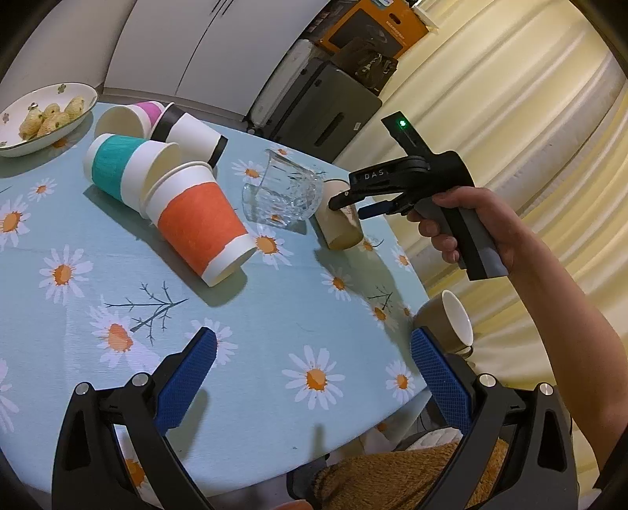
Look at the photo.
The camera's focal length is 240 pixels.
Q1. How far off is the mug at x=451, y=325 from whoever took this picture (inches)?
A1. Close to 11.4 inches.

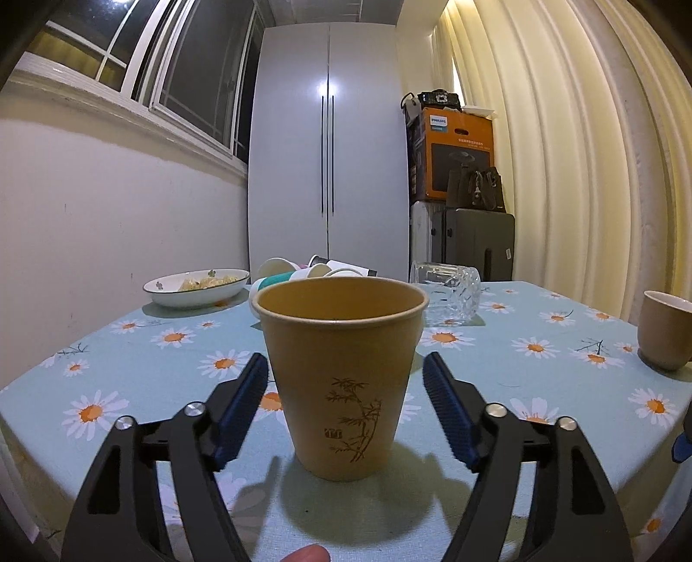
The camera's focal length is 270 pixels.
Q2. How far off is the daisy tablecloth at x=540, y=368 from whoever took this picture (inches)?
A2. Close to 7.3 inches.

